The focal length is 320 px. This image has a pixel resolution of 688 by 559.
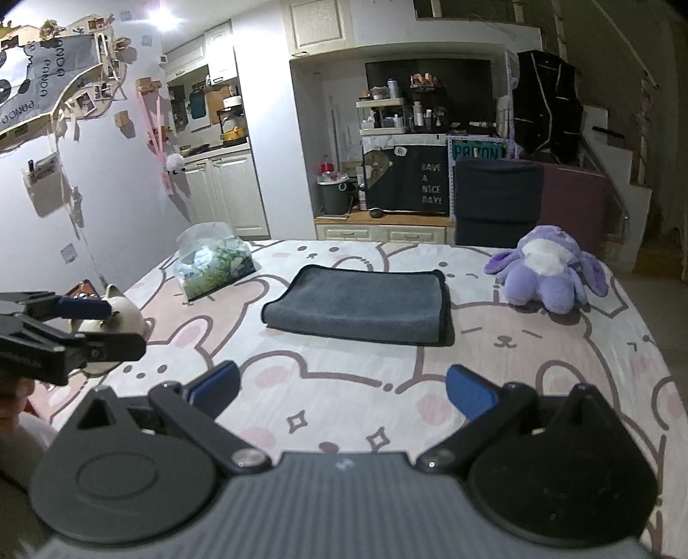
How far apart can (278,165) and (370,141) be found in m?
0.71

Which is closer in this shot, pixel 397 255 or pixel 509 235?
pixel 397 255

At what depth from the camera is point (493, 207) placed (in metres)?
1.16

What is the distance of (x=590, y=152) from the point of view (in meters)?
1.46

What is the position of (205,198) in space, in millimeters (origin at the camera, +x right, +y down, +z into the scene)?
(-1263, -853, 2641)

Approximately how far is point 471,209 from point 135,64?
150.4 cm

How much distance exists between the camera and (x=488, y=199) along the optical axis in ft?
3.77

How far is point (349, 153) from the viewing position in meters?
2.50

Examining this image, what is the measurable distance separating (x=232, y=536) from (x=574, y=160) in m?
2.27

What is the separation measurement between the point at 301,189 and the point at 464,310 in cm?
203.7

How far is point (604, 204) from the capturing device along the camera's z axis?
56.57 inches

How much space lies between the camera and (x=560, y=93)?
1313 mm

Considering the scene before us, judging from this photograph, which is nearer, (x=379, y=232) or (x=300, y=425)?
(x=300, y=425)

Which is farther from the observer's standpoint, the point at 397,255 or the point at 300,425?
the point at 397,255

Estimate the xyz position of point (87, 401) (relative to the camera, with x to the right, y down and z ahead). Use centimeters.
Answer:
(-7.5, 3.2, 6.7)

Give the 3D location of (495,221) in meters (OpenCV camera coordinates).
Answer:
(0.622, -0.291, 1.192)

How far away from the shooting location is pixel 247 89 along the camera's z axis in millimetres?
1943

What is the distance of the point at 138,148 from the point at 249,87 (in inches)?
53.62

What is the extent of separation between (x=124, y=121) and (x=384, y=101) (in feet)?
5.32

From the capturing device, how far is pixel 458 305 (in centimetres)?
52.4

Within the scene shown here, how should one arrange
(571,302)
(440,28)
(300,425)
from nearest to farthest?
(300,425) → (571,302) → (440,28)

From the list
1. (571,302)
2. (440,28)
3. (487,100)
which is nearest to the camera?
(571,302)

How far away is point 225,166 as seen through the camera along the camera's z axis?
239.1cm
